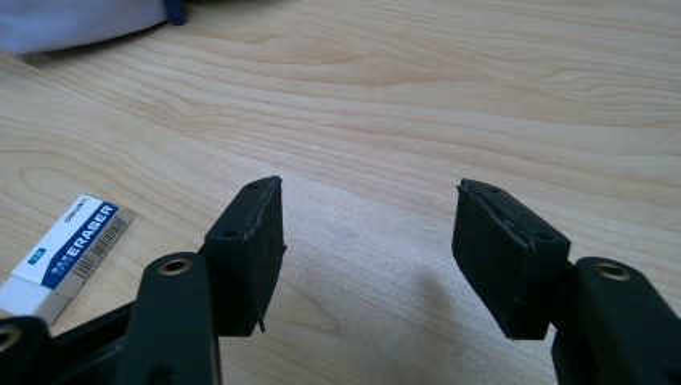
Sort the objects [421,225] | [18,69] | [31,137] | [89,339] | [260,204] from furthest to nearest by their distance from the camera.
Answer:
[18,69], [31,137], [421,225], [260,204], [89,339]

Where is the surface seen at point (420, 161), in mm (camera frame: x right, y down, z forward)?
(33, -13, 145)

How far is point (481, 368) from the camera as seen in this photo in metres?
0.102

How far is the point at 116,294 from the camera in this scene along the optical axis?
0.118 m

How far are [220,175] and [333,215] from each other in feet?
0.167

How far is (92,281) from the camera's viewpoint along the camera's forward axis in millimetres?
121

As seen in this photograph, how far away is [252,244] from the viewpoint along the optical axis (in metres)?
0.070

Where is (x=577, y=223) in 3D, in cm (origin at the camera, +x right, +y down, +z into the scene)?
(8.7, 1.2, 12.7)

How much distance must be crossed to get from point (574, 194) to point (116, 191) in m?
0.182

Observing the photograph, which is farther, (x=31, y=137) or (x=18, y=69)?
(x=18, y=69)

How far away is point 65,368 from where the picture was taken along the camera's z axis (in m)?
0.057

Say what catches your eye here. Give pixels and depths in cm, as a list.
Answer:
- eraser [68, 249]: 11.6 cm

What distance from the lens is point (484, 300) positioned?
0.084 metres

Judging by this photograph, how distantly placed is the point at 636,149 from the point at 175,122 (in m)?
0.202

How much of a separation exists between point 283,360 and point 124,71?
0.564 feet

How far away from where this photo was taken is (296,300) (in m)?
0.115

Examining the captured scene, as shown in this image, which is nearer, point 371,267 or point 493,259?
point 493,259

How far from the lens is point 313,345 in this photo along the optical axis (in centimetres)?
10.7
